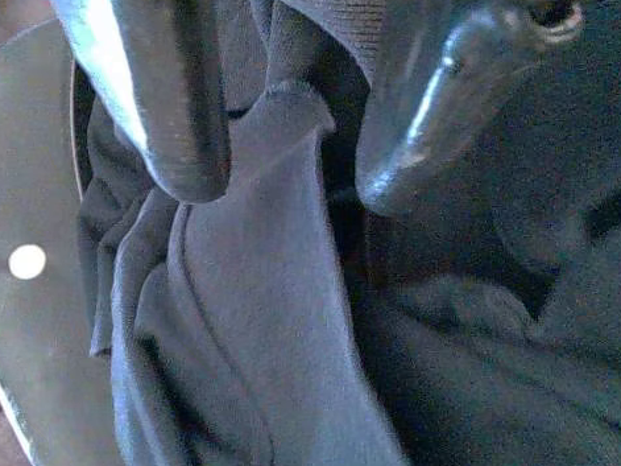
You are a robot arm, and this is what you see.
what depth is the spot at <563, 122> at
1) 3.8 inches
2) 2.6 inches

1) 3.8 inches

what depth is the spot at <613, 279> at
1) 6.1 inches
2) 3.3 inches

2) 3.3 inches

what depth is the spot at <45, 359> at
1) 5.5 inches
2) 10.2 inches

2) 10.2 inches

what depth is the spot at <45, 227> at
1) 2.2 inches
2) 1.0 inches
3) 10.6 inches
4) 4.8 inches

3) 10.6 inches

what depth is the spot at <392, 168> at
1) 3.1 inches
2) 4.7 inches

1) 3.1 inches

